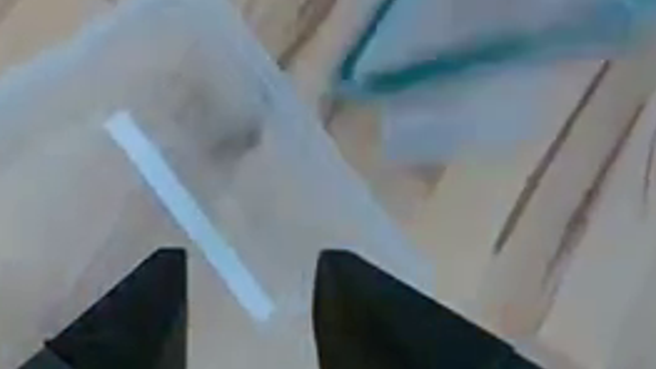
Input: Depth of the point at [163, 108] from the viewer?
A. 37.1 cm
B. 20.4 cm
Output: A
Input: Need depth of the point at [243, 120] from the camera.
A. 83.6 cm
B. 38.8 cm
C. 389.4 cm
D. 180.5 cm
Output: B
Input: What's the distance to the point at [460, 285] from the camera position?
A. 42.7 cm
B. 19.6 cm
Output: A
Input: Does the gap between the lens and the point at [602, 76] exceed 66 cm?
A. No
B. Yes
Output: A
